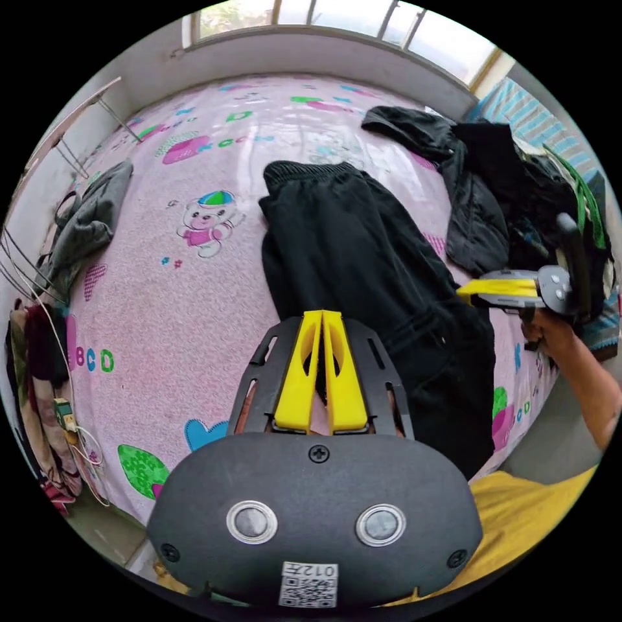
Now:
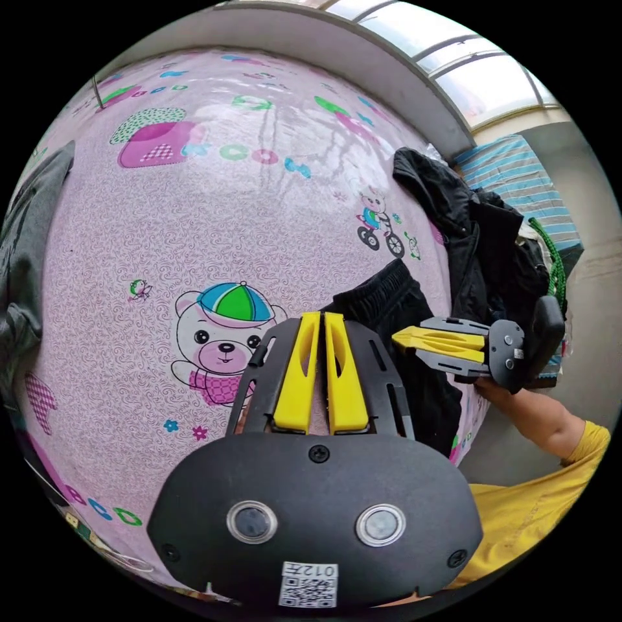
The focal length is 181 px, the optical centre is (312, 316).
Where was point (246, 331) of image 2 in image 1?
[218, 209]
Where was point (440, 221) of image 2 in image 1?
[425, 151]
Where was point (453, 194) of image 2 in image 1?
[433, 127]
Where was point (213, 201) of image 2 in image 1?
[212, 165]
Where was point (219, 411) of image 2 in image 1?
[192, 249]
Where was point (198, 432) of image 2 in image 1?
[177, 264]
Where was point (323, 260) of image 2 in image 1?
hidden
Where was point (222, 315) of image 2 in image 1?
[208, 205]
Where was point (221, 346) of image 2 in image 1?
[203, 217]
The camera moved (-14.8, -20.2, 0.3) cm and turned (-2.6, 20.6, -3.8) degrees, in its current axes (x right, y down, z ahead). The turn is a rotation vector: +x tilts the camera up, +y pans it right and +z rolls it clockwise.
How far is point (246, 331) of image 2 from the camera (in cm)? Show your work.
In image 1: (218, 209)
Lens distortion: too large to triangulate
Depth ≈ 15.9 cm
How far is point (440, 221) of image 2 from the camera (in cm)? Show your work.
In image 1: (425, 151)
Lens distortion: too large to triangulate
Depth ≈ 41.3 cm
